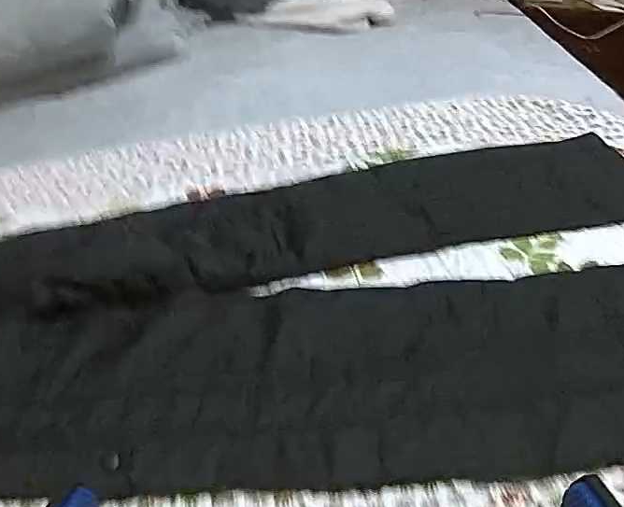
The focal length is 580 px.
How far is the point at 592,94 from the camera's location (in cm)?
98.1

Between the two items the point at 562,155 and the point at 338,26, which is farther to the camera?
the point at 338,26

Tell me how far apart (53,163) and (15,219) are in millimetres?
190

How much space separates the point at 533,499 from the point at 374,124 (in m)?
0.668

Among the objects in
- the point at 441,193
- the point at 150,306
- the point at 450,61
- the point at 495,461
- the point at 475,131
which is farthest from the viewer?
the point at 450,61

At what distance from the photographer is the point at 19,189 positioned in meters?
0.901

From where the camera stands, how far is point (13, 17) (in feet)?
3.807

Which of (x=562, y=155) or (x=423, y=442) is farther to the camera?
(x=562, y=155)

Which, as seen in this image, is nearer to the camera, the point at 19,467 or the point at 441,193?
the point at 19,467

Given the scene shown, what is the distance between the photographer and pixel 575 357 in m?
0.423

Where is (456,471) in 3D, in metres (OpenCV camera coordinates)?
(0.098, 0.147, 0.362)

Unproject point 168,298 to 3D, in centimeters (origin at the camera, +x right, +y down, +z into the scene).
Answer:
(-14.4, 4.3, 56.3)

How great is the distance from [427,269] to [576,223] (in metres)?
0.188

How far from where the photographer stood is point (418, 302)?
0.512 metres

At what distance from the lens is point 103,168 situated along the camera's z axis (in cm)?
91.8

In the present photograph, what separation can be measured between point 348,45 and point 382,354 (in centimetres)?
101.7

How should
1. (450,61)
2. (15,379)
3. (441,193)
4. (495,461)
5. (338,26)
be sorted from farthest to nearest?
(338,26) → (450,61) → (441,193) → (15,379) → (495,461)

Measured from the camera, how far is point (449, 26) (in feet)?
4.629

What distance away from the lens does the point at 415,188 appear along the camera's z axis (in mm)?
683

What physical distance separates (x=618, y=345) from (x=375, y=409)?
0.210 meters

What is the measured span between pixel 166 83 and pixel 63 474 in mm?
1016

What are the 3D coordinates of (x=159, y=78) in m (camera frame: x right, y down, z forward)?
(-0.355, -0.414, 1.271)

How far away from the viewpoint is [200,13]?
61.64 inches
